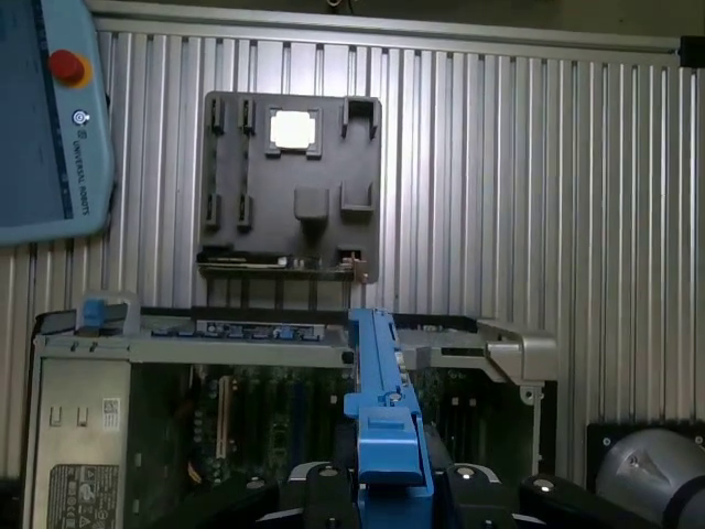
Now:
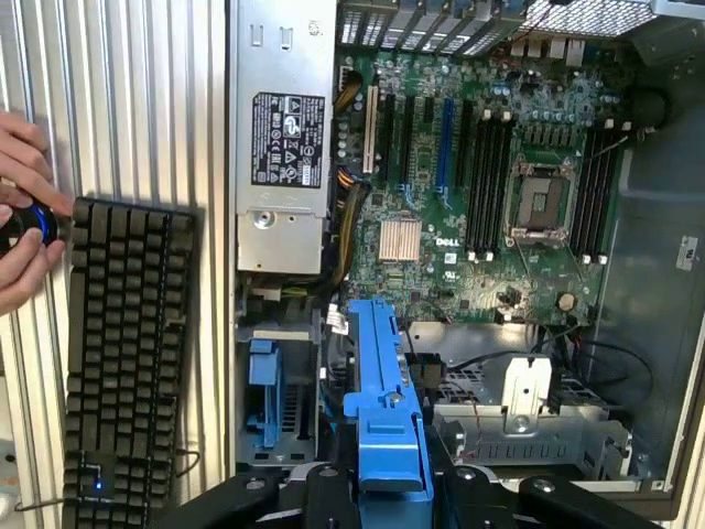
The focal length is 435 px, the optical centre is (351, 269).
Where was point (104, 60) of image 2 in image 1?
out of view
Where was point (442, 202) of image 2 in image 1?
hidden
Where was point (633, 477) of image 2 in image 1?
out of view
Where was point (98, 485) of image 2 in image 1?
out of view
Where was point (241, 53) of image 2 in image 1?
[41, 432]
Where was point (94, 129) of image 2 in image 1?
out of view
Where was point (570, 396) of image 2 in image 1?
out of view
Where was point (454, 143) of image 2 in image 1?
[308, 421]
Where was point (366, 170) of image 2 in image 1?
[219, 455]
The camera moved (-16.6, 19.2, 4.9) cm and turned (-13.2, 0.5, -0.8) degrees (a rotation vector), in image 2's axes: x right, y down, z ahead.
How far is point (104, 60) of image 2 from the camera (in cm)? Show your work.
Same point in image 1: out of view, so can't triangulate
Estimated depth: about 44.4 cm
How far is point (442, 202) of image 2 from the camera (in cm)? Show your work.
Same point in image 1: hidden, so can't triangulate
Estimated depth: about 48.0 cm
